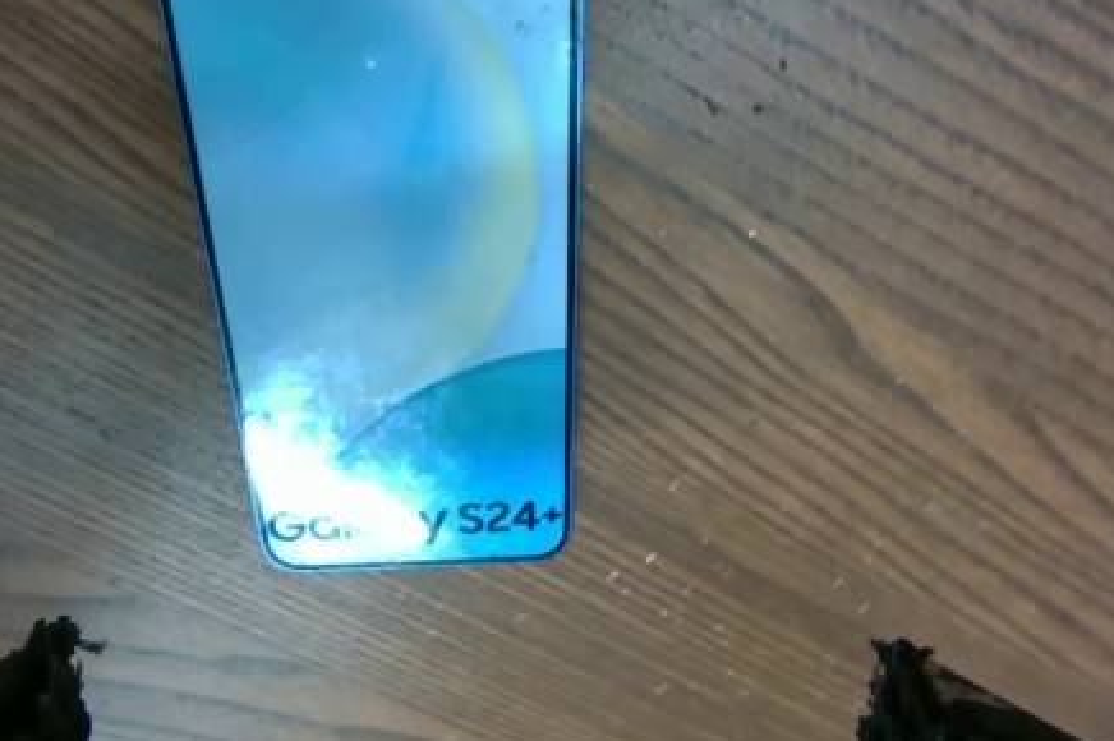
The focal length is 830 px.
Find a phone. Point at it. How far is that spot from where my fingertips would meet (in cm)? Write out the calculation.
Where the fingertips would meet: pixel (476, 694), depth ≈ 9.5 cm
Phone: pixel (376, 54), depth ≈ 15.1 cm
Forward = object depth - fingertip depth = 15.1 - 9.5 = 5.6 cm
Right of the fingertips ≈ -1.9 cm
Down from the fingertips ≈ -9.7 cm
Total distance = √(forward² + right² + down²) = √(5.6² + (-1.9)² + (-9.7)²) = 11.4 cm
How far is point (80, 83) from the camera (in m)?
0.16
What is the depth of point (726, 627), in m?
0.23
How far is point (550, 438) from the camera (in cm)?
18.8
